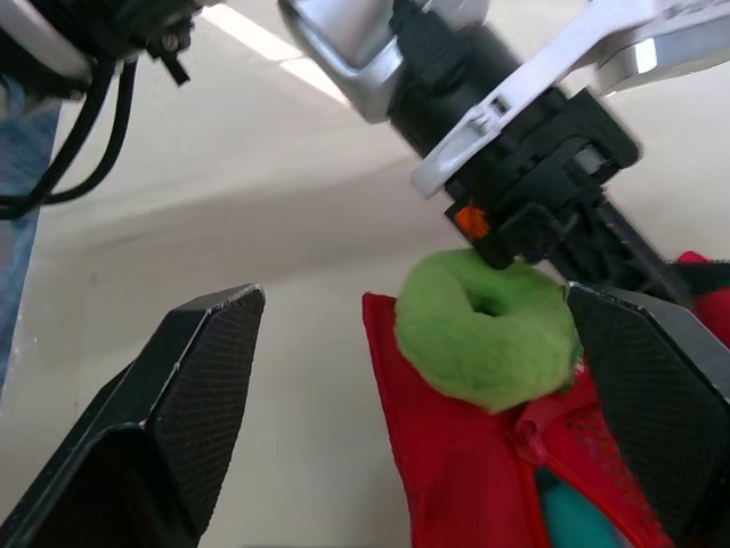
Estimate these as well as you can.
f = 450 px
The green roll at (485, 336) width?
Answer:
5.3 cm
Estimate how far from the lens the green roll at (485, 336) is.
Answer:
11.8 cm
